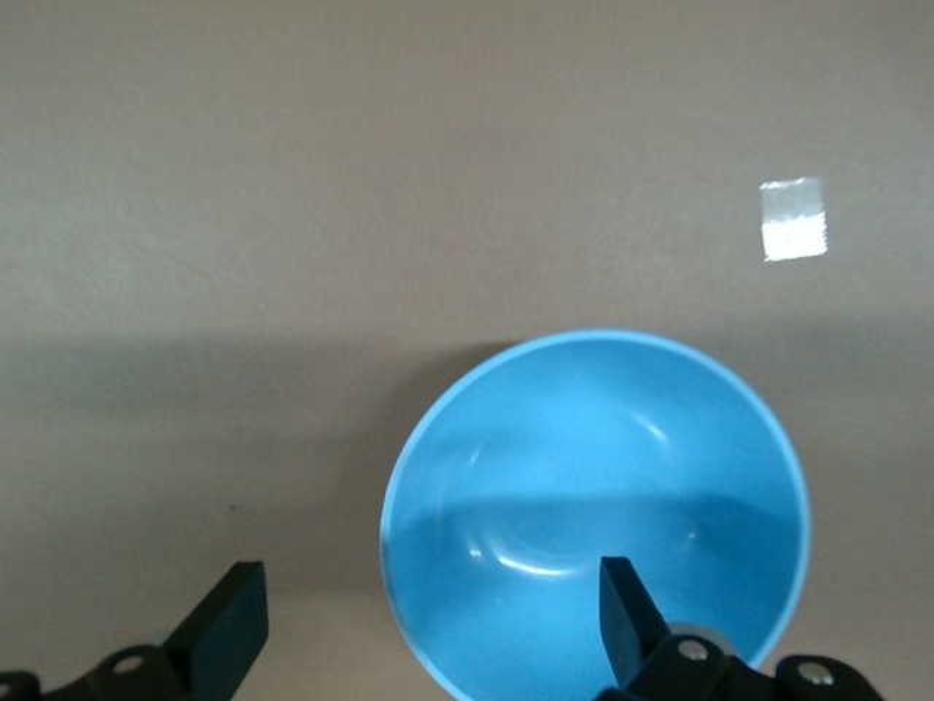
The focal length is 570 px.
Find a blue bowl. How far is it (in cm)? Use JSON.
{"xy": [585, 446], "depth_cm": 22.0}
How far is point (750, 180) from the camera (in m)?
0.221
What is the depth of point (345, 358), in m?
0.225
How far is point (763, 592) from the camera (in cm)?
18.7
